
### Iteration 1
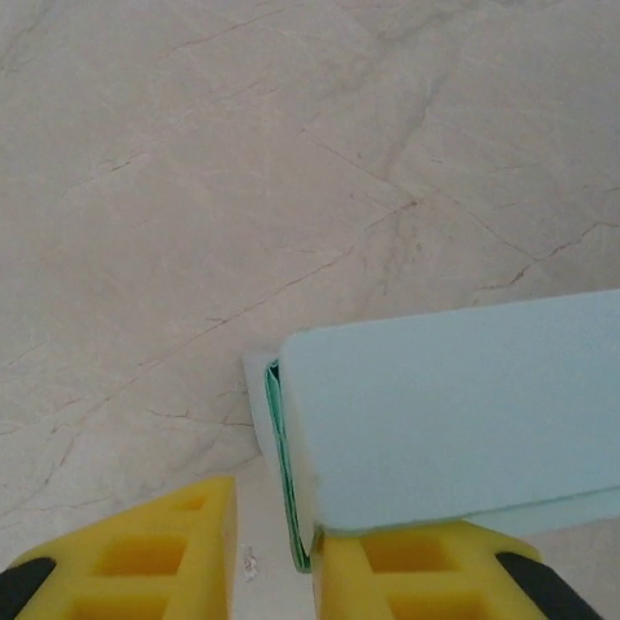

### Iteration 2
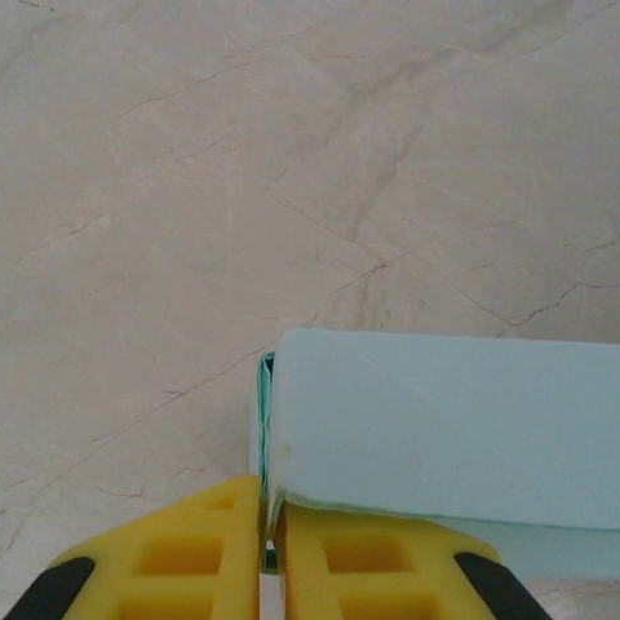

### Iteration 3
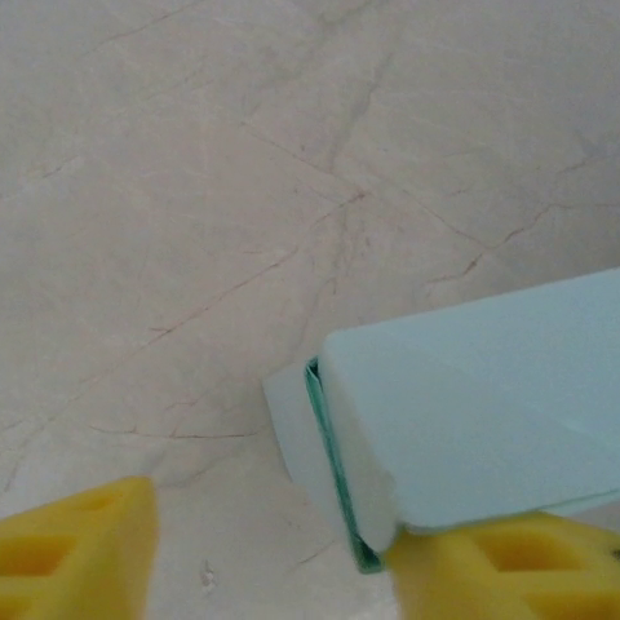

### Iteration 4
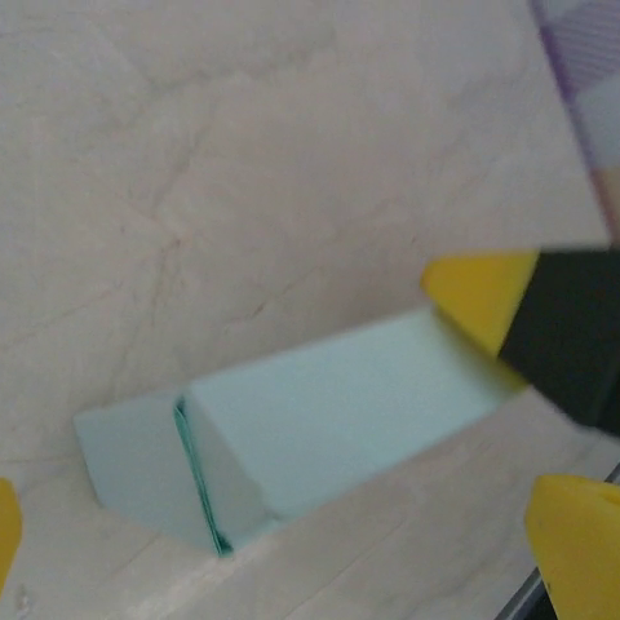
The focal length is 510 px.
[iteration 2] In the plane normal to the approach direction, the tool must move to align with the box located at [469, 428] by 3.5 centimetres right and 1.4 centimetres up.
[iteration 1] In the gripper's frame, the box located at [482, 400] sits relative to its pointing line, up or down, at 2.3 centimetres up.
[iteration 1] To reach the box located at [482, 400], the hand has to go right.
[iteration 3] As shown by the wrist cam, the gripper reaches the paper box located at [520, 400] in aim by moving up.
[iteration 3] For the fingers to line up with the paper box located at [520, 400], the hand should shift 4.4 centimetres right.
